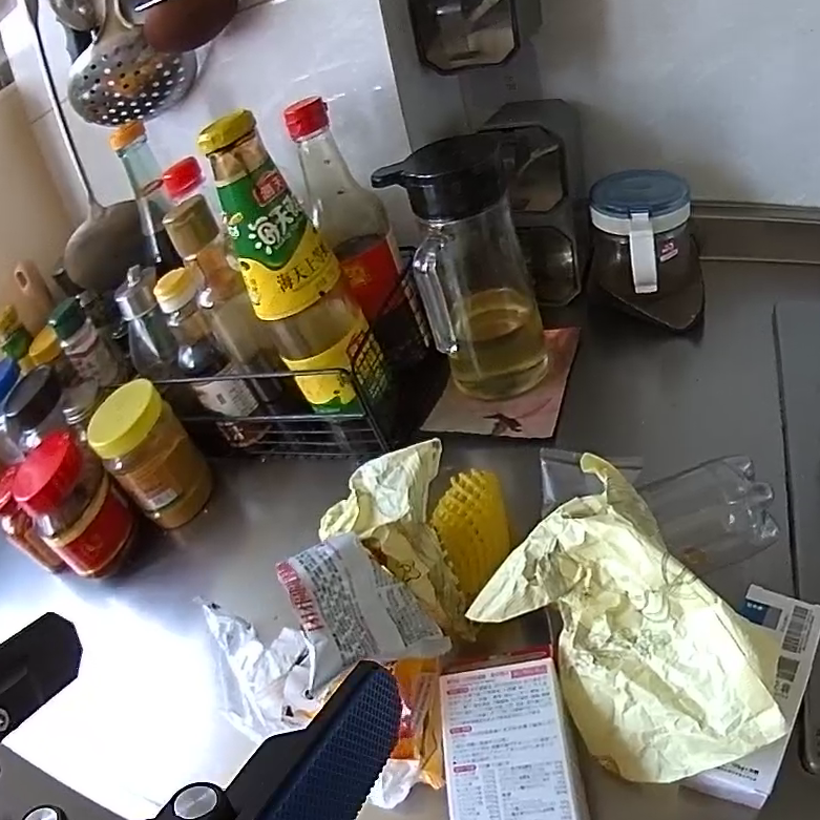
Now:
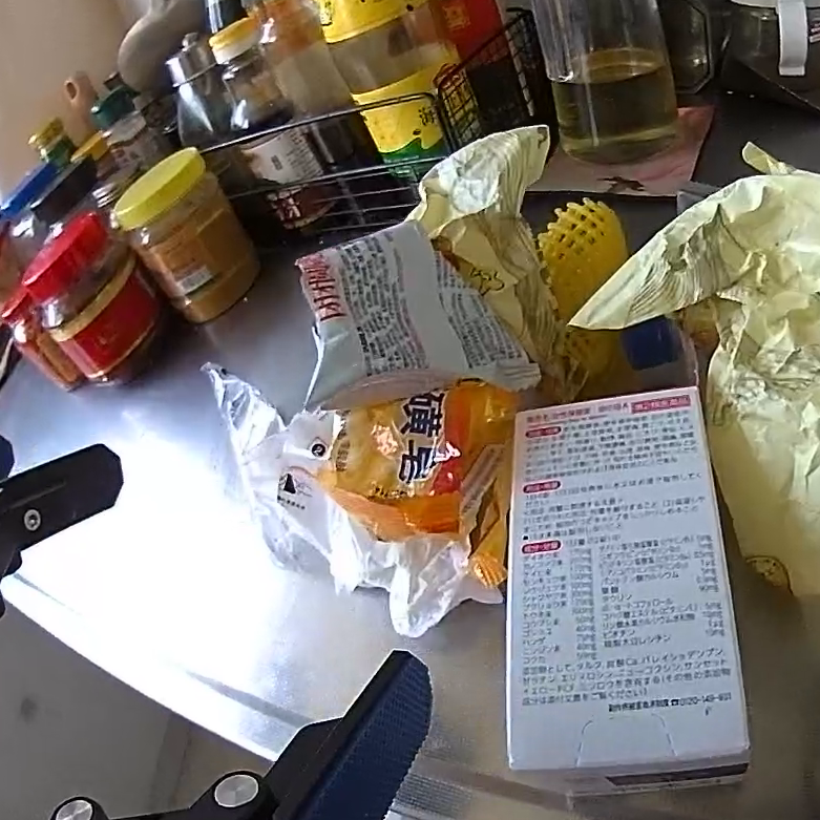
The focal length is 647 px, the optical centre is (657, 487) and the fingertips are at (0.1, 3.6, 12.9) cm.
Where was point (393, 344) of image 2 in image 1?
[356, 640]
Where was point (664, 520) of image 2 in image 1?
[534, 751]
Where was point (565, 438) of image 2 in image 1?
[471, 696]
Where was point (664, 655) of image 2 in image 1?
out of view
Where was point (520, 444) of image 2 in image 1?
[444, 699]
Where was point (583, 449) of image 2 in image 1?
[483, 704]
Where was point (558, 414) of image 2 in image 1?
[465, 678]
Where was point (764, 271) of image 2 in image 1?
[590, 579]
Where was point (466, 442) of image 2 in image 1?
[411, 702]
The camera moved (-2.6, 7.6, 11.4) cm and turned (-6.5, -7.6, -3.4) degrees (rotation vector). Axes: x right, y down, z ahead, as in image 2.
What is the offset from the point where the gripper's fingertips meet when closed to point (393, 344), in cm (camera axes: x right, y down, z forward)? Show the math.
Match in image 1: (356, 640)
Lens distortion: too large to triangulate
Depth: about 18.3 cm
Right of the camera: about -8.1 cm
Down from the camera: about -4.4 cm
Offset = (right, down, depth) - fingertips = (-8.1, -4.4, 18.3) - (0.1, 3.6, 12.9) = (-8.2, -8.0, 5.4) cm
If I closed now, would that point be between the fingertips? no
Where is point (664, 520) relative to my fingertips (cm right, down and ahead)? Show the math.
Match in image 1: (534, 751)
Lens distortion: too large to triangulate
Depth: about 17.1 cm
Right of the camera = (x - centre x) * depth / focal length = (664 - 657) * 17.1 / 647 = 0.2 cm
Down from the camera = (y - centre y) * depth / focal length = (520 - 487) * 17.1 / 647 = 0.9 cm
Offset = (right, down, depth) - fingertips = (0.2, 0.9, 17.1) - (0.1, 3.6, 12.9) = (0.1, -2.7, 4.2) cm
If I closed now, would that point be between the fingertips? no
